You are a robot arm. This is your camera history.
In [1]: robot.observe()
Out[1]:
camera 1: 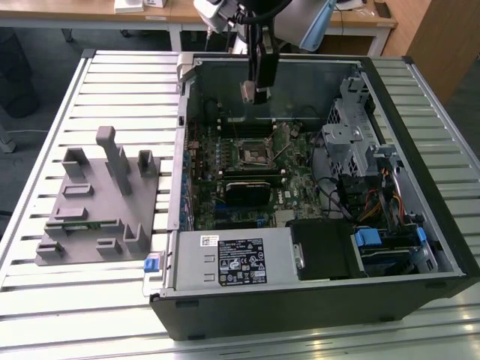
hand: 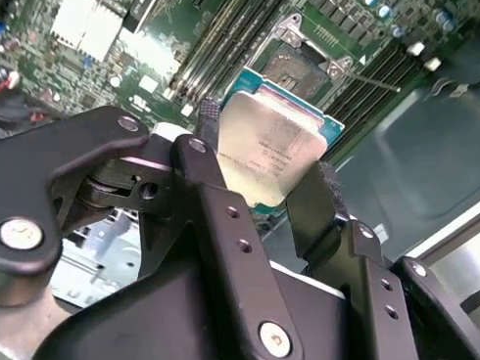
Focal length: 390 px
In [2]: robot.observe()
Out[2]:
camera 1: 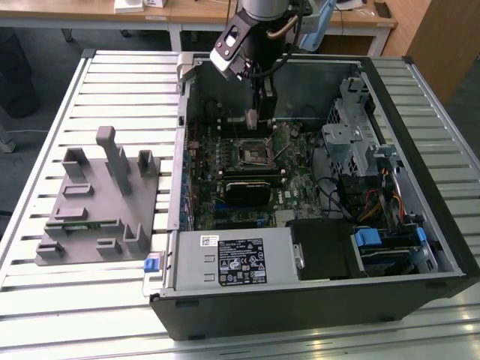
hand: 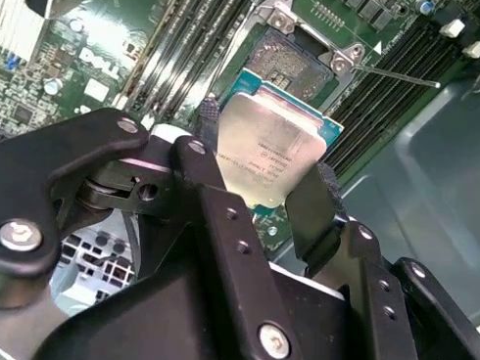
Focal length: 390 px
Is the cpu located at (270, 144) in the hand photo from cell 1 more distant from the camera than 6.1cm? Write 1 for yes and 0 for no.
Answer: 1
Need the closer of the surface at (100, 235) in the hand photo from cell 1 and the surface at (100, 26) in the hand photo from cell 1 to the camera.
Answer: surface at (100, 26) in the hand photo from cell 1
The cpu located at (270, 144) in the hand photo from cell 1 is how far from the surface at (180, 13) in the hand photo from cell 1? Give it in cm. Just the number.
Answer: 20.3
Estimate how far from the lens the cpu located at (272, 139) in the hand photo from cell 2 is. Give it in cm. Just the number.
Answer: 14.4
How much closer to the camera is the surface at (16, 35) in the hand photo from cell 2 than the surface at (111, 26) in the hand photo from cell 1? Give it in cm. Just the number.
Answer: 7.1
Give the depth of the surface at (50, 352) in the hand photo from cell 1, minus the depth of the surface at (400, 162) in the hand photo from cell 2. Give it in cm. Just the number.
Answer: -20.6
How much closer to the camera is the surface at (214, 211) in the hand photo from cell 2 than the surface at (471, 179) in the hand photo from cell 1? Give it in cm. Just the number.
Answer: 15.6
